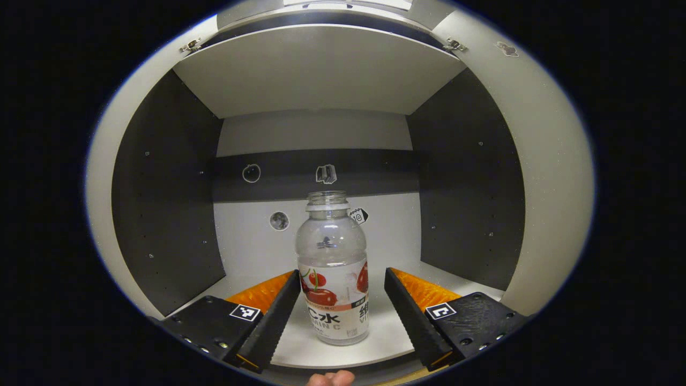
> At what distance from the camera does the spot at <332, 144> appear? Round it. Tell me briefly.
Depth: 0.33 m.
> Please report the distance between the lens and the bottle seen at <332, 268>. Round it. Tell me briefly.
Roughly 0.11 m.
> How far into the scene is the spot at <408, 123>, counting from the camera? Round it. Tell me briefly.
Looks like 0.37 m.
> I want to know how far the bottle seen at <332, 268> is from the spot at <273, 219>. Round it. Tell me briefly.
Roughly 0.24 m.
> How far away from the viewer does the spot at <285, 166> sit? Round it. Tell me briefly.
The spot at <285, 166> sits about 0.32 m away.
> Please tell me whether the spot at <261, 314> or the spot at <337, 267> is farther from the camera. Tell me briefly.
the spot at <337, 267>
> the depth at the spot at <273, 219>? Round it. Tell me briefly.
Roughly 0.31 m.
